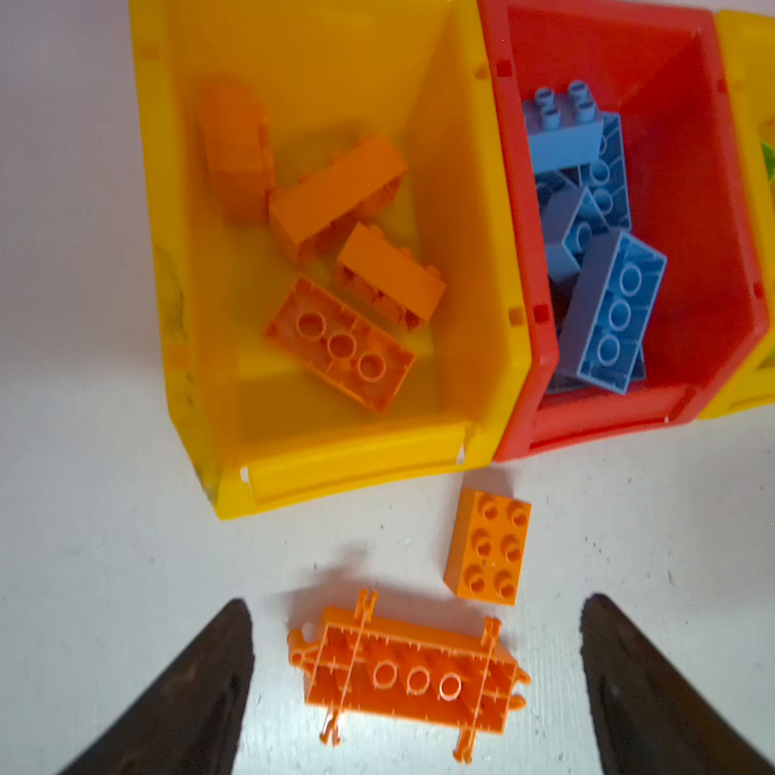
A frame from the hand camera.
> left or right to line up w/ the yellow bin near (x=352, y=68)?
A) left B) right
A
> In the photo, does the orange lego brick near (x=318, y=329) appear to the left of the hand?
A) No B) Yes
B
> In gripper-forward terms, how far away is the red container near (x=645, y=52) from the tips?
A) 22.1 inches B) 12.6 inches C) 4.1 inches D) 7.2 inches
D
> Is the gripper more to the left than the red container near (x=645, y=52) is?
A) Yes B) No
A
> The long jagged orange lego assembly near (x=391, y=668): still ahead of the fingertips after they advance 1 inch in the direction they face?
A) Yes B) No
A
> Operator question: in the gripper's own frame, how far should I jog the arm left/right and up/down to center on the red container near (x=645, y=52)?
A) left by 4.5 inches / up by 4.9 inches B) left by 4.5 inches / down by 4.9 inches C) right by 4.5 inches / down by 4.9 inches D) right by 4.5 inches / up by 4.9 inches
D
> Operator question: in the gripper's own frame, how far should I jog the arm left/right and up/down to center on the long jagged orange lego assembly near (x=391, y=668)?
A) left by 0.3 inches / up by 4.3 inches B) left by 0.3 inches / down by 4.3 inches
B
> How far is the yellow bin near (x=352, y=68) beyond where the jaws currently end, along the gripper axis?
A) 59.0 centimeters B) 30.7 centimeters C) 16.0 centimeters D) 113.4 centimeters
C
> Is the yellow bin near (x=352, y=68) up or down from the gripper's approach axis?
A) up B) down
A
